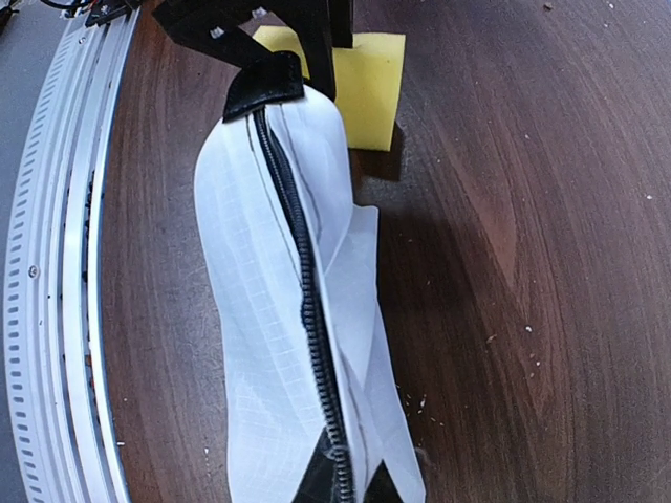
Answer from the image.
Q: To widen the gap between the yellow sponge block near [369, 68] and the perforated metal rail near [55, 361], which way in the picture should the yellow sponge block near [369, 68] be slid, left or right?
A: right
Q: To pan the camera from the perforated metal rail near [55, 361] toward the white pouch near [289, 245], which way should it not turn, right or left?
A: left
